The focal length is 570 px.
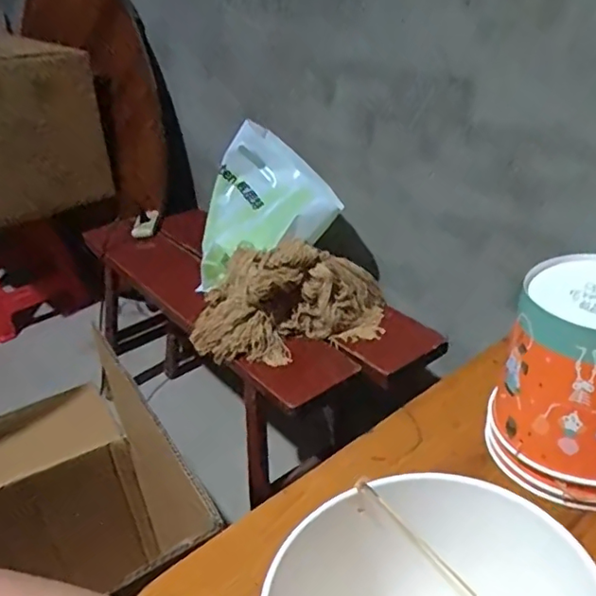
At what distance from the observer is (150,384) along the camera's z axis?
178.5 centimetres

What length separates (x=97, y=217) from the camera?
6.535ft

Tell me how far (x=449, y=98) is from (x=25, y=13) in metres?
1.581

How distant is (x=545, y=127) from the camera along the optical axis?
915 mm

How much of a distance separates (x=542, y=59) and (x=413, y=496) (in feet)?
2.543

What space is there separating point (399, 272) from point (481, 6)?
1.618 ft

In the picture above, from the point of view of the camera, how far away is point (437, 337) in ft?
3.401

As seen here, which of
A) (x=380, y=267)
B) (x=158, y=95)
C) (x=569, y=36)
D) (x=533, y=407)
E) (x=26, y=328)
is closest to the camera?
(x=533, y=407)

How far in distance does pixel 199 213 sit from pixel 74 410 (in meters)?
0.663

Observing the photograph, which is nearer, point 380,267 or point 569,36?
point 569,36

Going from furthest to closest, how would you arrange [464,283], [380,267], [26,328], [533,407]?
[26,328], [380,267], [464,283], [533,407]

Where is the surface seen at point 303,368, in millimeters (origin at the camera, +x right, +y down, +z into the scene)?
(10, 123, 979)

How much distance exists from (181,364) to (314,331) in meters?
0.858

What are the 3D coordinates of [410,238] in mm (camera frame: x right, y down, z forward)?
(226, -118, 1138)

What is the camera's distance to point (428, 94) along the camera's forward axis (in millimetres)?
1033

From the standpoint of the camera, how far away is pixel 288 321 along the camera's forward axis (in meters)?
1.060

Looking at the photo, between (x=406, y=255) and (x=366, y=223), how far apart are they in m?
0.140

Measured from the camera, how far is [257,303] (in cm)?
100.9

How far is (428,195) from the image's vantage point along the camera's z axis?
3.589 feet

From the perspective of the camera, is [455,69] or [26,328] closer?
[455,69]

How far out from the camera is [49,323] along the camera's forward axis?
2.197m

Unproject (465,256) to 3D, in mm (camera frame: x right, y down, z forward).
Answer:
(326, -79, 1087)

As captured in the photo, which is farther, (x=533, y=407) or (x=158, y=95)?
(x=158, y=95)
